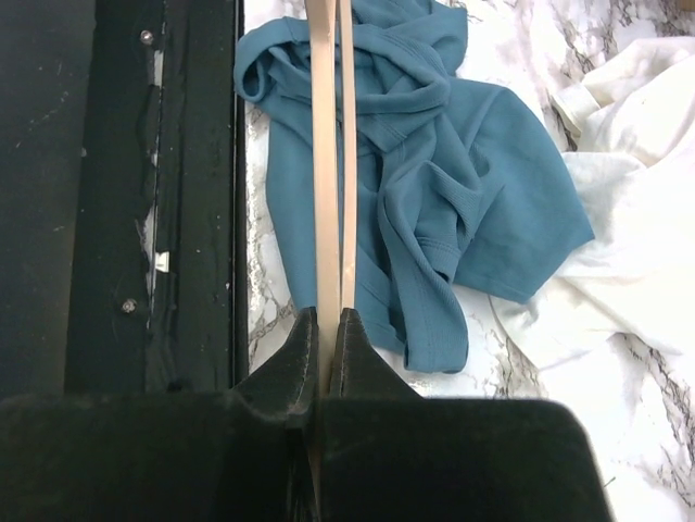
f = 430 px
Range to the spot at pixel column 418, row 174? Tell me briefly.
28.1 cm from the camera.
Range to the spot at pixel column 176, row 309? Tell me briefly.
32.5 cm from the camera.
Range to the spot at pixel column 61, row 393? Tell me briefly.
30.7 cm from the camera.
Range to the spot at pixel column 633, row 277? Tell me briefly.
29.7 cm from the camera.
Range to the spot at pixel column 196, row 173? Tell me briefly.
35.0 cm from the camera.
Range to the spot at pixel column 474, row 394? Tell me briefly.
31.4 cm from the camera.
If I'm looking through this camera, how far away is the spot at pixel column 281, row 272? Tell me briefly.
Around 33.2 cm.
